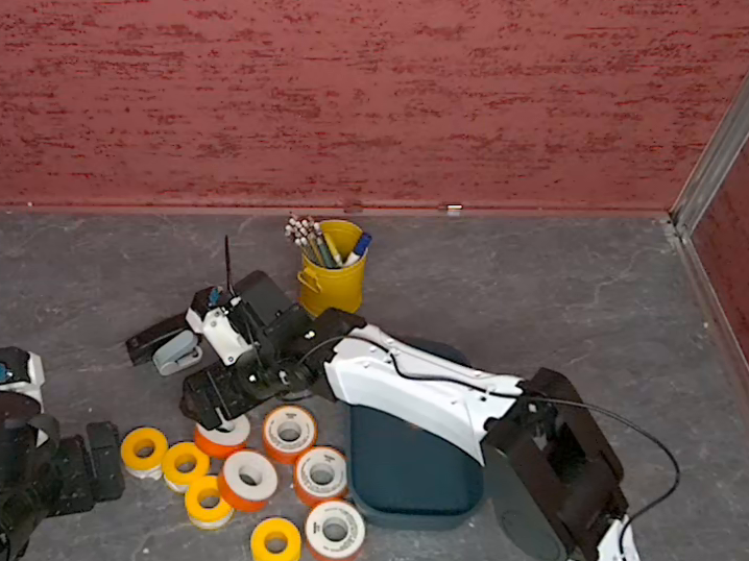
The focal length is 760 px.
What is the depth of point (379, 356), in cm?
66.7
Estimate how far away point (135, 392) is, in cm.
102.0
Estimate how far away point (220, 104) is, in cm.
110.8
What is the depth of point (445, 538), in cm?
89.4
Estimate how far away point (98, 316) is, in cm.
110.2
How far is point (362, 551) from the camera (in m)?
0.873
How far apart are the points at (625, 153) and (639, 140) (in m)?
0.031
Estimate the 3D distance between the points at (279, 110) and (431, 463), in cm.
54.4
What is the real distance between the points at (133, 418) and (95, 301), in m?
0.210
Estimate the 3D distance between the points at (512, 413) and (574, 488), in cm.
7.4
